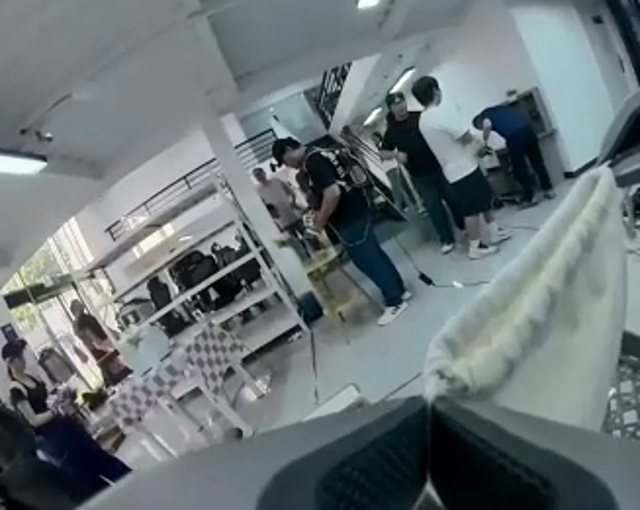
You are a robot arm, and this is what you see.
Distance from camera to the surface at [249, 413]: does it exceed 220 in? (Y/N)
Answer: N.
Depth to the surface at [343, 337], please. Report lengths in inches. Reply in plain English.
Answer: The surface at [343, 337] lies at roughly 107.0 in from the camera.
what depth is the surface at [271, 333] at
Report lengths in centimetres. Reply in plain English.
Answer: In camera coordinates, the surface at [271, 333] has a depth of 337.3 cm.
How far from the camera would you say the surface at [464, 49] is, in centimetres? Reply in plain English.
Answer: The distance between the lens and the surface at [464, 49] is 349.4 cm.
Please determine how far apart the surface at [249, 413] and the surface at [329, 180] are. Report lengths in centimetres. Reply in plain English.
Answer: The actual distance between the surface at [249, 413] and the surface at [329, 180] is close to 200.6 cm.
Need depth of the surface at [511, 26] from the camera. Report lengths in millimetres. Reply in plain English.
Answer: The camera sees the surface at [511, 26] at a depth of 2577 mm.
